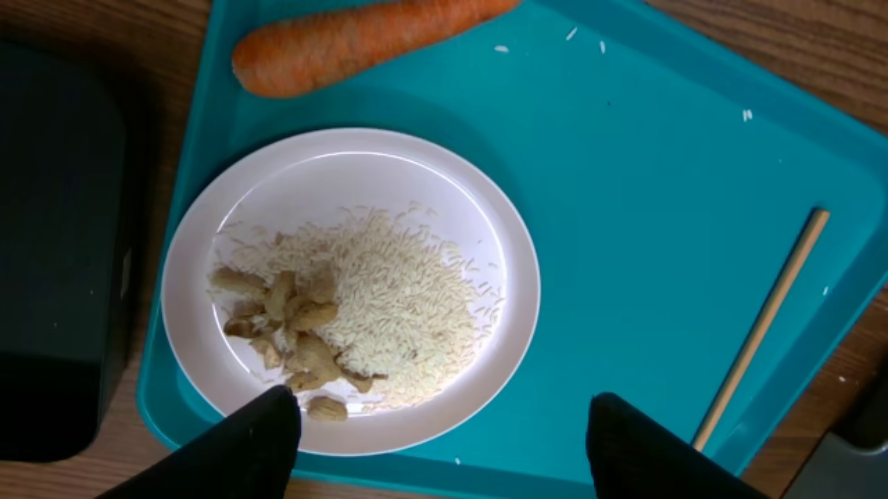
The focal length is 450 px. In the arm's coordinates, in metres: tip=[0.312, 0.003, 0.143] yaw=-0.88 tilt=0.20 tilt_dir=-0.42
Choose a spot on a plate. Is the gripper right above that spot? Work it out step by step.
Plate: at (328, 173)
Spot straight below the gripper: (393, 217)
Gap right in the picture ~ -0.030 m
Gap up in the picture ~ 0.023 m
Picture right, in the arm's axes = (cos(yaw), sin(yaw)) = (cos(-0.88), sin(-0.88)) = (0.637, -0.771)
Picture up, in the arm's axes = (-sin(yaw), cos(yaw)) = (0.771, 0.637)
Move = gap right * picture right + gap up * picture up = -0.030 * (0.637, -0.771) + 0.023 * (0.771, 0.637) = (-0.001, 0.038) m
New position = tip + move = (0.312, 0.003) + (-0.001, 0.038) = (0.311, 0.041) m
Distance to move = sqrt((-0.001)**2 + 0.038**2) = 0.038 m
Lined up (within 0.02 m)? 0.038 >= 0.02, so no
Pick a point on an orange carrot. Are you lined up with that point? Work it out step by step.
Orange carrot: at (300, 54)
Spot straight below the gripper: (393, 217)
Gap right in the picture ~ -0.035 m
Gap up in the picture ~ 0.074 m
Picture right, in the arm's axes = (cos(yaw), sin(yaw)) = (cos(-0.88), sin(-0.88)) = (0.637, -0.771)
Picture up, in the arm's axes = (-sin(yaw), cos(yaw)) = (0.771, 0.637)
Move = gap right * picture right + gap up * picture up = -0.035 * (0.637, -0.771) + 0.074 * (0.771, 0.637) = (0.035, 0.074) m
New position = tip + move = (0.312, 0.003) + (0.035, 0.074) = (0.347, 0.077) m
Distance to move = sqrt(0.035**2 + 0.074**2) = 0.082 m
Lined up (within 0.02 m)? 0.082 >= 0.02, so no
